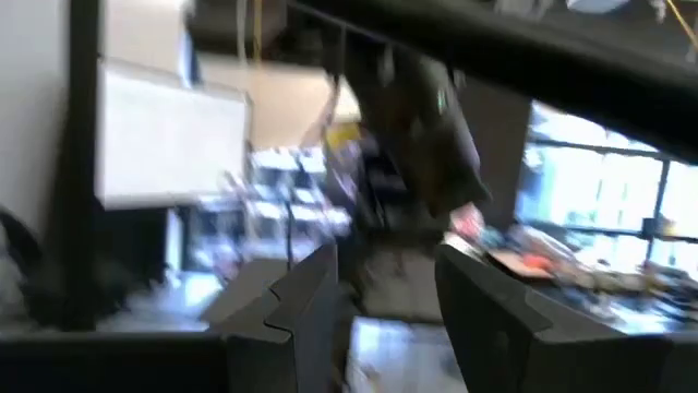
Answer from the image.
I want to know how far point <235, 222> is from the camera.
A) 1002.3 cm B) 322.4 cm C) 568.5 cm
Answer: B
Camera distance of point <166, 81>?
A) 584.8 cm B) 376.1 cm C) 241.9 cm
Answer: C
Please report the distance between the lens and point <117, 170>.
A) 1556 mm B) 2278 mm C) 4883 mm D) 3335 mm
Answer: B
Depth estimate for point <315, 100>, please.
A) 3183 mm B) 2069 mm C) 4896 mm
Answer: A
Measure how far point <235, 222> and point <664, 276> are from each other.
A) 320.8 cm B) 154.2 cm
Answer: A
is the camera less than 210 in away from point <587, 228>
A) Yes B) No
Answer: A
